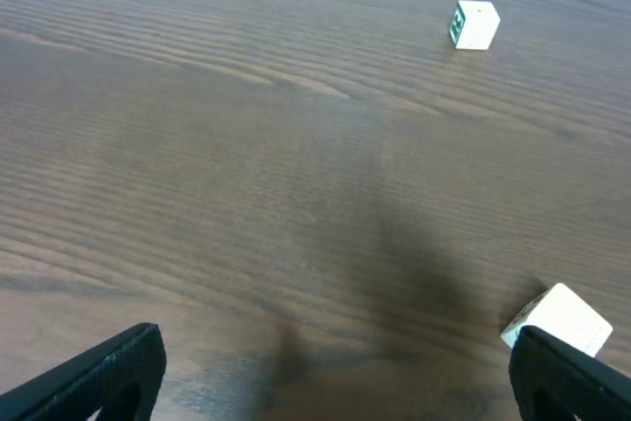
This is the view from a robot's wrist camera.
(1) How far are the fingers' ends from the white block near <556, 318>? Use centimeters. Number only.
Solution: 13.1
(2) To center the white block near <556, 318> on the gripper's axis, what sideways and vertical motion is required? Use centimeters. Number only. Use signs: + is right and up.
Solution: [10.3, -4.9]
